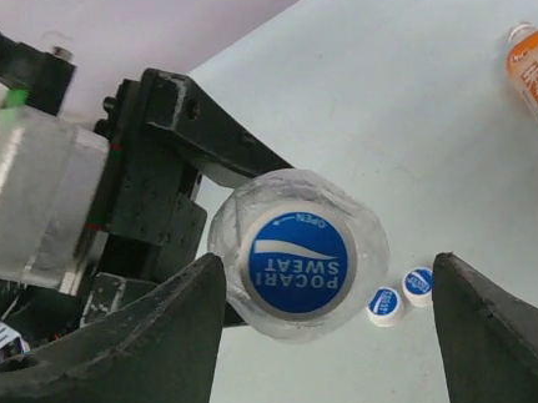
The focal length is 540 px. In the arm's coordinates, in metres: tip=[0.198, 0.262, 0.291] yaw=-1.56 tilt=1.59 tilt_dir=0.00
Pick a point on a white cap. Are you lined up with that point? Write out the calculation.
White cap: at (392, 306)
Spot straight below the gripper: (326, 265)
Error right in the picture ≈ -0.025 m (as if seen from straight overhead; perspective puts the point's pixel right of the landing spot)
Error up in the picture ≈ 0.134 m (as if seen from straight overhead; perspective puts the point's pixel below the landing spot)
Picture right, in the arm's axes = (cos(yaw), sin(yaw)) = (cos(-1.56), sin(-1.56)) = (0.011, -1.000)
Picture up, in the arm's axes = (-sin(yaw), cos(yaw)) = (1.000, 0.011)
Move = error right × picture right + error up × picture up = -0.025 × (0.011, -1.000) + 0.134 × (1.000, 0.011) = (0.134, 0.026) m
Target = tip + move = (0.198, 0.262) + (0.134, 0.026) = (0.332, 0.288) m
Length of the move = √(0.134² + 0.026²) = 0.136 m
Lined up (within 0.02 m)? 0.136 ≥ 0.02, so no
